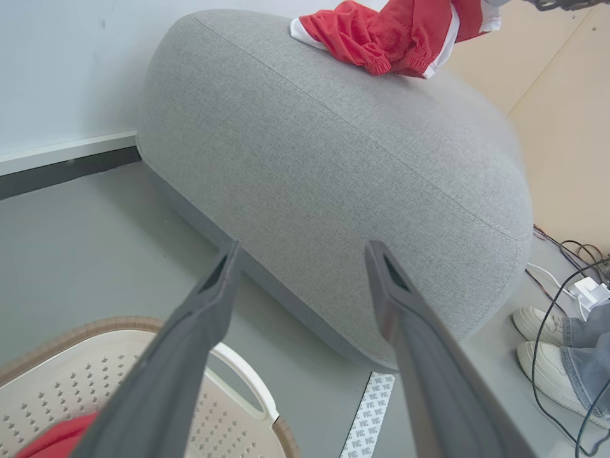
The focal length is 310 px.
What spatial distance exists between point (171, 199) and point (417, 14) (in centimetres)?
42.9

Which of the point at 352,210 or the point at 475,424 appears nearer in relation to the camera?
the point at 475,424

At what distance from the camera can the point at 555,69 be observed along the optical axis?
1.096m

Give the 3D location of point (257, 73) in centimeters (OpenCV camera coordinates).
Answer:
(-5.6, -18.1, 36.4)

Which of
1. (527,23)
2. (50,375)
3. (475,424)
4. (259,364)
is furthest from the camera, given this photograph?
(527,23)

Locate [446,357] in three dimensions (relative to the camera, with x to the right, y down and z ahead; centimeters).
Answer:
(3.2, 3.0, 7.0)

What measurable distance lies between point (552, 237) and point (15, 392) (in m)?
1.658

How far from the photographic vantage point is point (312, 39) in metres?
0.402

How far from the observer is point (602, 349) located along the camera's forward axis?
22.60 inches

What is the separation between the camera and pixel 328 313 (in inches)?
15.49

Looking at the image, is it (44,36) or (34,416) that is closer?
(34,416)

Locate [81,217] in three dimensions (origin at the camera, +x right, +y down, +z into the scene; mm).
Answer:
(-347, -19, 466)

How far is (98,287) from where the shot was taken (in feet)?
1.315

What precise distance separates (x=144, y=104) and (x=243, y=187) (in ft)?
0.659

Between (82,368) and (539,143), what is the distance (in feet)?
4.990

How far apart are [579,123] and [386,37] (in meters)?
1.165

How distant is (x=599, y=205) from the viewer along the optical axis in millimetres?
1176

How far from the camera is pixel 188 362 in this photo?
70 millimetres

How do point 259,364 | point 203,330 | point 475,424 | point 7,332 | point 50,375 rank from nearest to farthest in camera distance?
1. point 475,424
2. point 203,330
3. point 50,375
4. point 7,332
5. point 259,364

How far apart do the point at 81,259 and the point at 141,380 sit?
0.456 metres

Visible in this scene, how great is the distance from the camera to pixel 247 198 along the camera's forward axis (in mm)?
395

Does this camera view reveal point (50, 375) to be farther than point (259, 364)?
No

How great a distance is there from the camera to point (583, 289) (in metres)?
0.997
